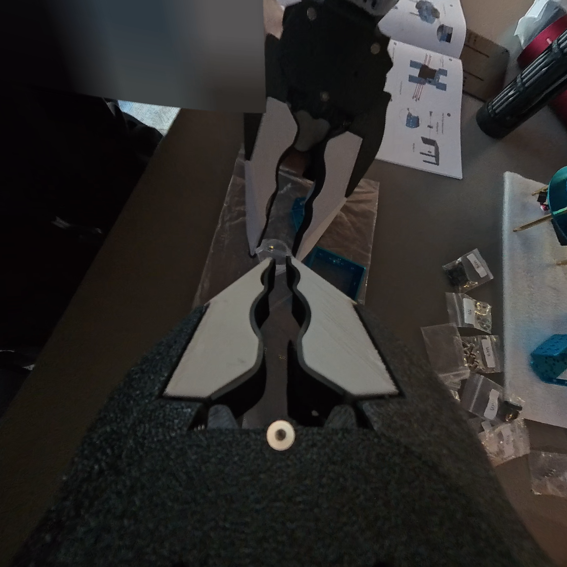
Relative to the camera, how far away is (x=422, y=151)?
1.052 ft

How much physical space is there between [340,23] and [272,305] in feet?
0.70

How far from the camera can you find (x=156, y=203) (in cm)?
25.1

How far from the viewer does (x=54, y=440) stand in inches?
7.65

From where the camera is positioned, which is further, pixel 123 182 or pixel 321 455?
pixel 123 182

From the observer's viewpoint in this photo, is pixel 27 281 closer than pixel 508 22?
Yes

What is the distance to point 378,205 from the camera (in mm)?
293

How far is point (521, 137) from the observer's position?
0.35m

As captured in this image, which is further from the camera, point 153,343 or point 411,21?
point 411,21

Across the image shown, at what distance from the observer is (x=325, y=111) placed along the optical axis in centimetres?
16.3

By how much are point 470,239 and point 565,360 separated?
17.3cm

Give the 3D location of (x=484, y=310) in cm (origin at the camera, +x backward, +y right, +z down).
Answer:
(-27.9, 23.5, 3.1)

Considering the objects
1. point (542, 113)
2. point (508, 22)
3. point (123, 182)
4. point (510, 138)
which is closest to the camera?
point (123, 182)

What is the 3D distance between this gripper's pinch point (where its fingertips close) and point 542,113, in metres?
0.53

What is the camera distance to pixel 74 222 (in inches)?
10.49

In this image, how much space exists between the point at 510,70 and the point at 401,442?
60.5cm

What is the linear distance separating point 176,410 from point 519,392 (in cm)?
36.1

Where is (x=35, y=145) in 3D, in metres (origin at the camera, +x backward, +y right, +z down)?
(-0.215, -0.224, -0.125)

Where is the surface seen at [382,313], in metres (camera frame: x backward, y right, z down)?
(-0.262, 0.109, 0.033)

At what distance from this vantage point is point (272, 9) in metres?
0.20

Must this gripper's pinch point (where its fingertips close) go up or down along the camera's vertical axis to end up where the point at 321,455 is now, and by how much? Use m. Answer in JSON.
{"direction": "down", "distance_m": 0.050}

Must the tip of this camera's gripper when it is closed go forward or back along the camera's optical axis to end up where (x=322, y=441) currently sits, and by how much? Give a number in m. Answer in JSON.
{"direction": "back", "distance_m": 0.102}

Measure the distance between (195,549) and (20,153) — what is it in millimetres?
310

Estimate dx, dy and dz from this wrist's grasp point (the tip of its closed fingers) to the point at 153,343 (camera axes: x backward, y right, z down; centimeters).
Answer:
(-6.9, -12.0, 7.1)

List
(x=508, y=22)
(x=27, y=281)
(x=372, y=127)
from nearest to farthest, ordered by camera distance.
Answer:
(x=372, y=127) < (x=27, y=281) < (x=508, y=22)

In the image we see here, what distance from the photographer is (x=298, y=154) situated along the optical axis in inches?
7.96

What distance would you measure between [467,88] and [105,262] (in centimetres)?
54.2
